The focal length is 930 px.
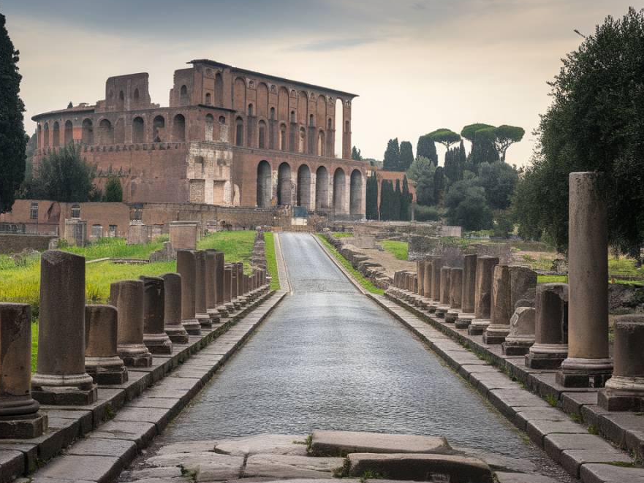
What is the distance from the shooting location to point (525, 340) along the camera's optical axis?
10.9 meters

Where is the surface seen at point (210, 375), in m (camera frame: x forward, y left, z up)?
(10.42, 1.25, -1.51)

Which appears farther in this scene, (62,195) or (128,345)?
(62,195)

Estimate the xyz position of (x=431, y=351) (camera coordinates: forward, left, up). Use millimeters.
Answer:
(13663, -1613, -1624)

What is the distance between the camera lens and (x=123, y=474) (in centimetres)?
579

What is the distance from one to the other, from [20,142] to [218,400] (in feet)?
147

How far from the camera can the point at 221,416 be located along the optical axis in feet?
25.4

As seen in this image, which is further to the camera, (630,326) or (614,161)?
(614,161)

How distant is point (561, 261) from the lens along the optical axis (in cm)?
4126

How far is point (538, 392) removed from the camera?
884 centimetres

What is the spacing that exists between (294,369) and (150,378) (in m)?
2.19

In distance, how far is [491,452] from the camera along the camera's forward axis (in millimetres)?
6520

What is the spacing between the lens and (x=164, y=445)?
264 inches

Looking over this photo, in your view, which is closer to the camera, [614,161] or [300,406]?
[300,406]

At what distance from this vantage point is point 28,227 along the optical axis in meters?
63.3

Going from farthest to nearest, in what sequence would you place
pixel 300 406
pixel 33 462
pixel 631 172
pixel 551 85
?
pixel 551 85
pixel 631 172
pixel 300 406
pixel 33 462

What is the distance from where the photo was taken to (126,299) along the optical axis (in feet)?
30.5

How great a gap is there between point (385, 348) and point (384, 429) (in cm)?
646

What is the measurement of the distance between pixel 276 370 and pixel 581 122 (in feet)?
25.2

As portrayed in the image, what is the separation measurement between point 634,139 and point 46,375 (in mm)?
8355

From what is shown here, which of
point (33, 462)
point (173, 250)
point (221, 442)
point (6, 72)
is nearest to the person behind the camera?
point (33, 462)

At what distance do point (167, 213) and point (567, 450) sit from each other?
71.0 metres

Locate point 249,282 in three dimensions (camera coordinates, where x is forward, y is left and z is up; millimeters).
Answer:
(26515, 2069, -1171)
